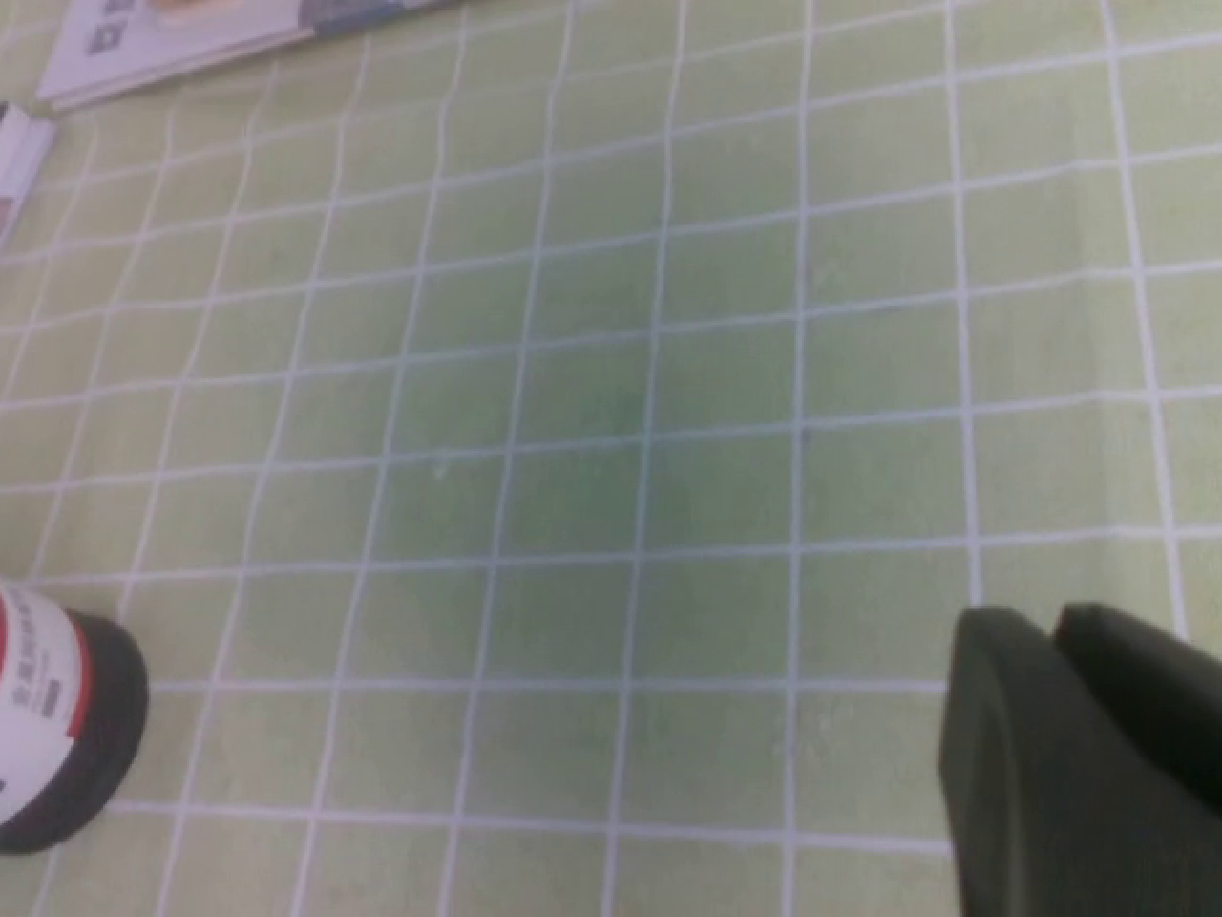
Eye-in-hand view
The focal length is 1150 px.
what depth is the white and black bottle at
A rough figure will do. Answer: 36 cm
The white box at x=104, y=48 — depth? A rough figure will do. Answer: 55 cm
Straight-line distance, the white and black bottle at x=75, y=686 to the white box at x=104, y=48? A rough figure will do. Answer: 33 cm
